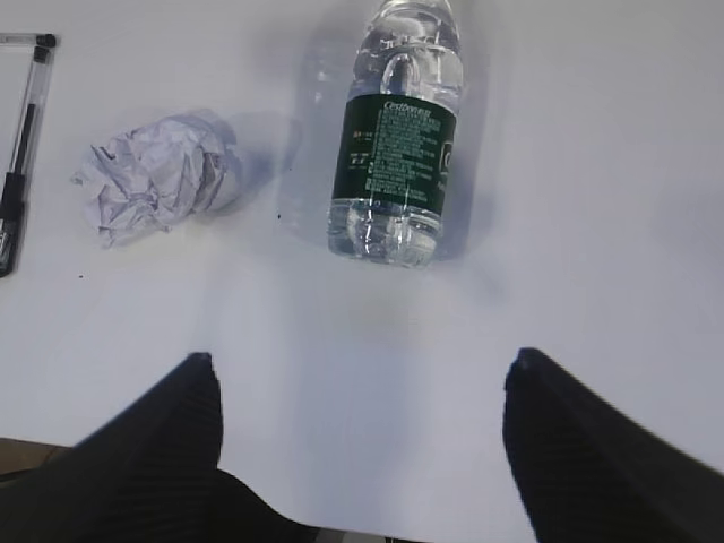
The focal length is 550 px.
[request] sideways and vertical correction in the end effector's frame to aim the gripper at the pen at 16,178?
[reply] 8.3 inches left, then 1.2 inches down
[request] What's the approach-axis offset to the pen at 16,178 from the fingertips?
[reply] 9.6 inches
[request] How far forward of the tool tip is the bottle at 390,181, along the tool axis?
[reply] 6.3 inches
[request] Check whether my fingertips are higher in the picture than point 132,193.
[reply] No
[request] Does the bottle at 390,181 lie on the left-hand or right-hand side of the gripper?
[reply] Right
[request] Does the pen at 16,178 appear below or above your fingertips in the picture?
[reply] Above
